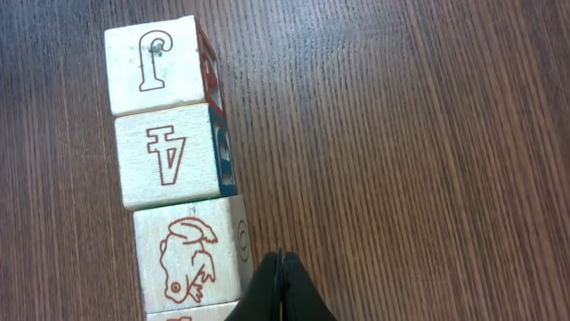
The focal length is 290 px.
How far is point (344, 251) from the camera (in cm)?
11.3
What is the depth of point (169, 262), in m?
0.084
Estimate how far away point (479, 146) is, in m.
0.116
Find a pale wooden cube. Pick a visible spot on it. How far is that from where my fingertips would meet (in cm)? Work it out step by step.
Where the fingertips would meet: pixel (281, 266), depth ~ 9.5 cm
Pale wooden cube: pixel (173, 141), depth ~ 8.8 cm
Ahead = object depth - fingertip depth = 8.8 - 9.5 = -0.7 cm
Right of the fingertips ~ -3.3 cm
Down from the fingertips ~ -4.0 cm
Straight-line distance = sqrt(ahead**2 + right**2 + down**2) = sqrt((-0.7)**2 + (-3.3)**2 + (-4.0)**2) = 5.2 cm
